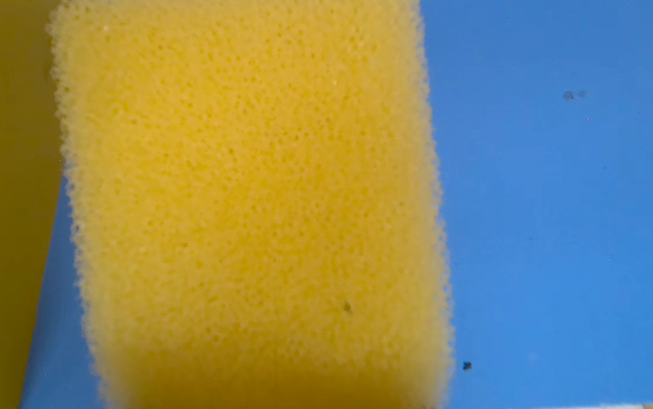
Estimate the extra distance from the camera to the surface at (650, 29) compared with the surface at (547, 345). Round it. 5 cm more distance.
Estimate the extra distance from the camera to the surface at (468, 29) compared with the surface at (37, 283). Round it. 5 cm more distance.
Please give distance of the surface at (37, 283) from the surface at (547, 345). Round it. Around 18 cm, point to point.
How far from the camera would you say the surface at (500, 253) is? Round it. Maybe 16 cm.
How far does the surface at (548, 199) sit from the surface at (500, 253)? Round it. 3 cm or so.
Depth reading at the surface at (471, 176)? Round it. The surface at (471, 176) sits about 17 cm away.
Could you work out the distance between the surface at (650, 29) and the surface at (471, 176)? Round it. ~12 cm
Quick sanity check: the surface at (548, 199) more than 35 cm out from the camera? no
